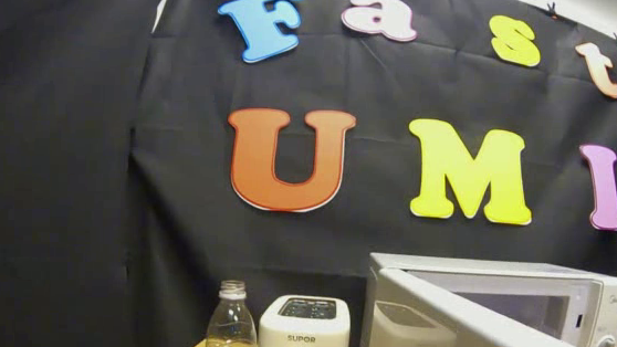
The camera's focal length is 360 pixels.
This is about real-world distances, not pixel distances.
pixel (546, 58) to pixel (44, 44) dist - 55 inches.
measured distance pixel (353, 298) to pixel (497, 234) - 16 inches.
camera-to-pixel (146, 201) distance - 31 inches.
true distance pixel (146, 201) to pixel (321, 142) - 18 inches.
pixel (546, 58) z-depth - 37 inches.
depth at pixel (497, 234) - 32 inches.
pixel (321, 142) observed depth - 34 inches.
